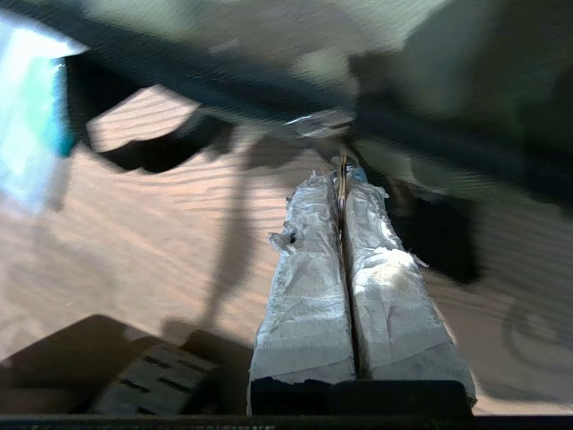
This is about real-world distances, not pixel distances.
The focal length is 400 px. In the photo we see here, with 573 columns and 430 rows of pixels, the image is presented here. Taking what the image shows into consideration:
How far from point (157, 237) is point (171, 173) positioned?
0.062 meters

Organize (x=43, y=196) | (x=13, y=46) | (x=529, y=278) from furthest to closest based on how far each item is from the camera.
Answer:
(x=43, y=196), (x=13, y=46), (x=529, y=278)

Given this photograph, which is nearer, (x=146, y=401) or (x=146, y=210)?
(x=146, y=401)

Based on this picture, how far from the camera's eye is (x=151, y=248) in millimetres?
368

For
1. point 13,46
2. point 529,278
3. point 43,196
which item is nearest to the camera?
point 529,278

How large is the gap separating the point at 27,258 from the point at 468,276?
429mm

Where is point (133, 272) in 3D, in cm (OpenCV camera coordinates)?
(-14.4, 5.4, 38.4)

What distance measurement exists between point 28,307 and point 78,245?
0.124 metres

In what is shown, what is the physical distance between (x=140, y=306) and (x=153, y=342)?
0.132ft

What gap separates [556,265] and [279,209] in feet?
0.646

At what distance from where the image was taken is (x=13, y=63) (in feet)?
1.083

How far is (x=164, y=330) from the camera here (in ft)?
1.289

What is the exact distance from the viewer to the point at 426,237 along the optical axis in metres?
0.276

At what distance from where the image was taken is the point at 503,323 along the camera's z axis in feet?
0.924

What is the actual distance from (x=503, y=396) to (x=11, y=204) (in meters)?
0.480

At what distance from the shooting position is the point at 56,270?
16.56 inches

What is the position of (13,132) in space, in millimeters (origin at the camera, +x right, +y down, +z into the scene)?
(-238, -72, 356)

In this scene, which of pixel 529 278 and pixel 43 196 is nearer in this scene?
pixel 529 278

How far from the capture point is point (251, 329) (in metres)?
0.356

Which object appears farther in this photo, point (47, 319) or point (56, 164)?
point (47, 319)

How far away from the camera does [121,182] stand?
0.358m

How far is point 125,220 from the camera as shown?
0.369 m

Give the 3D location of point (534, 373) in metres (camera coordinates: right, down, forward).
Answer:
(0.182, 0.116, 0.285)
